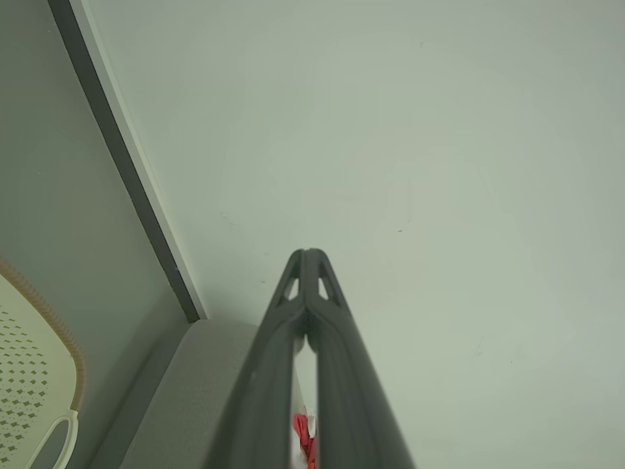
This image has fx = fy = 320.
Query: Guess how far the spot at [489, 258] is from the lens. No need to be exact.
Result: Looks like 65 cm.
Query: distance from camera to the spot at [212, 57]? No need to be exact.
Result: Looks like 53 cm.
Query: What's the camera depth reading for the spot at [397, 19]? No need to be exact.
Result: Around 49 cm.
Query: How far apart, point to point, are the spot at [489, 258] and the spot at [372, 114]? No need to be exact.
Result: That's roughly 37 cm.
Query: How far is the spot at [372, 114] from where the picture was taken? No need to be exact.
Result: I'd say 57 cm.
